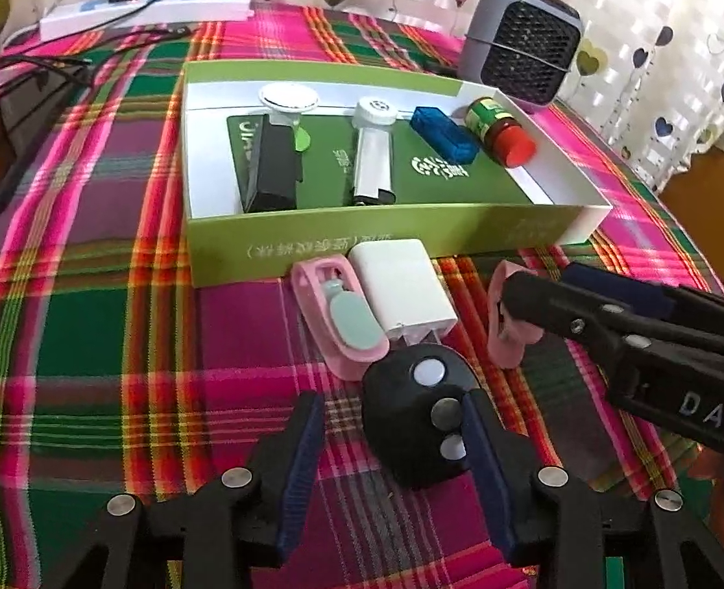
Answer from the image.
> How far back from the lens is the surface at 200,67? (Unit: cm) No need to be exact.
20
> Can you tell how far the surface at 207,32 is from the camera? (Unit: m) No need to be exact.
0.32
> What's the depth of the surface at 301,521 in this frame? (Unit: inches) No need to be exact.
3
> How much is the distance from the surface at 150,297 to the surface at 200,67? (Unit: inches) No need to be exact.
6
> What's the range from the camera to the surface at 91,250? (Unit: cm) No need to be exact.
14
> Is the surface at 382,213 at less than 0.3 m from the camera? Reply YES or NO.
YES.
